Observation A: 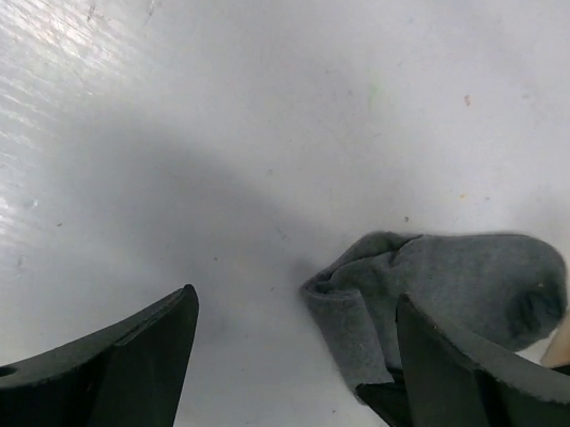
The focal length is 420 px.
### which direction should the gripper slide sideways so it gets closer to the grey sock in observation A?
right

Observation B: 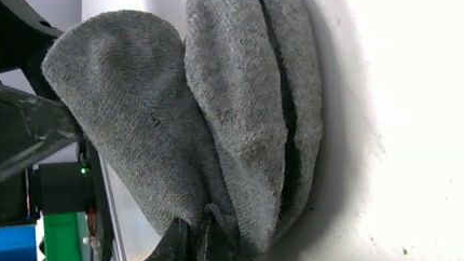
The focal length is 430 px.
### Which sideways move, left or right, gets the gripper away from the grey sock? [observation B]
right

